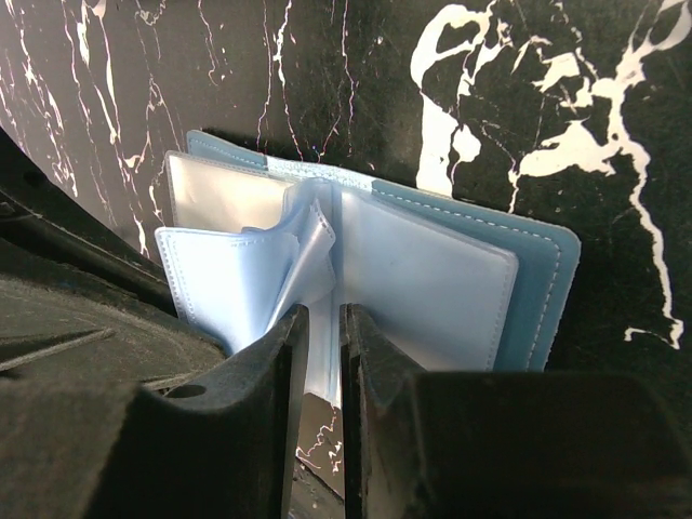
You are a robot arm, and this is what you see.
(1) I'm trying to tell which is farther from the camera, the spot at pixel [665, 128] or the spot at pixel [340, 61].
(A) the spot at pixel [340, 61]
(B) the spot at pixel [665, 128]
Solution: A
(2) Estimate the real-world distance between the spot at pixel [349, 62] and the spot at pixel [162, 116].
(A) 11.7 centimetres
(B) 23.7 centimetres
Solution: A
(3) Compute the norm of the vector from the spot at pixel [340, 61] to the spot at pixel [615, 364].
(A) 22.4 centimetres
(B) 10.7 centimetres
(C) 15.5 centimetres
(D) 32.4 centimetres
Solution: B
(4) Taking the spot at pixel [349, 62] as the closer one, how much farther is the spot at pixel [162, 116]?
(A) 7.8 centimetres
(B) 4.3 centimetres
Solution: A
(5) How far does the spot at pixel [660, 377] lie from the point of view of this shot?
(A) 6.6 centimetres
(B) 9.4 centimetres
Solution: B
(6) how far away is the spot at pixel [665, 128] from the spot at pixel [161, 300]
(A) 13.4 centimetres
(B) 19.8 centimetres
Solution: A
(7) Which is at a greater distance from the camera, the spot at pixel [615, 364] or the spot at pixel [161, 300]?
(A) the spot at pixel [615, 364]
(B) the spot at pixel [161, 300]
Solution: B
